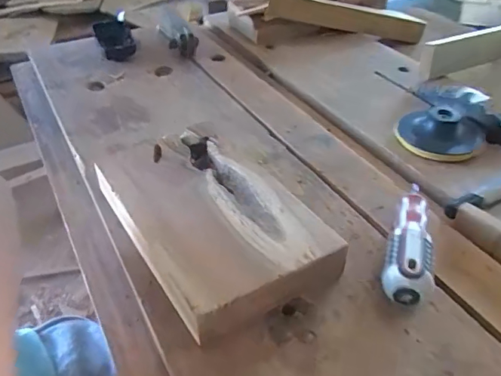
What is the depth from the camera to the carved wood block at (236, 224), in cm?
38.9
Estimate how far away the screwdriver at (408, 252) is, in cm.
36.2
